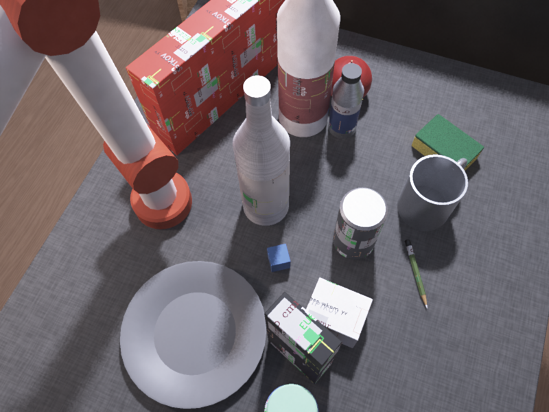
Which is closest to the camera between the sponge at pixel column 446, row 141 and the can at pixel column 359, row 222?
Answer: can
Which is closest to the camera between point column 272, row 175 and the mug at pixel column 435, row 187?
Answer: point column 272, row 175
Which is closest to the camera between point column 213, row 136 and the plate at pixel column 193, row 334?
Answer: plate at pixel column 193, row 334
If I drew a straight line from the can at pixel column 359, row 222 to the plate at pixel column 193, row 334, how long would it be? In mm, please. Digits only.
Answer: 292
